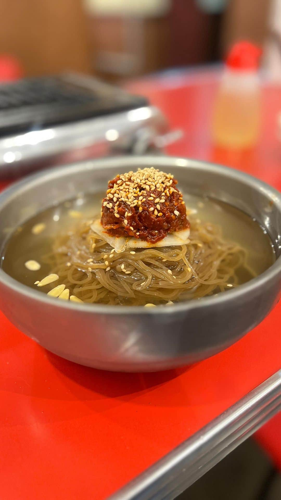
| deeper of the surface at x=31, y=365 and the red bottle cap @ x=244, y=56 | The red bottle cap @ x=244, y=56. |
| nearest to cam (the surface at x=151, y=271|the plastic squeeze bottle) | The surface at x=151, y=271. |
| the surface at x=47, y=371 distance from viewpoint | 36.8 cm. |
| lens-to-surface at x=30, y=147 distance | 59.2 cm. |
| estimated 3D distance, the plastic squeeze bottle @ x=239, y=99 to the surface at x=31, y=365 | 45.9 cm. |
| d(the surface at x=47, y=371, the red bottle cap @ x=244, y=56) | 46.8 cm. |
